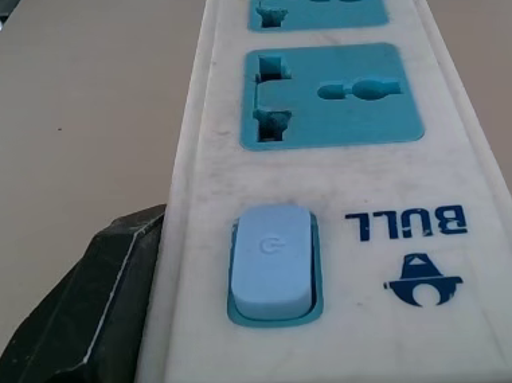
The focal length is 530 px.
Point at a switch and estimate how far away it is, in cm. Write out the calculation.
Location: (273, 247)
Opposite edges: (271, 204), (271, 320)
Size in the image = 320 - 204 = 116 px
Real size ≈ 1.7 cm
Distance from the camera = focal length × real size / size in the image = 530 × 1.7 / 116 = 7.8 cm
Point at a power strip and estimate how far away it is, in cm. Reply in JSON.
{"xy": [329, 112], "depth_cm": 9.9}
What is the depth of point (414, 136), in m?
0.093
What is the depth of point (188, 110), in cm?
10.6
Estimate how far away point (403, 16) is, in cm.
12.5
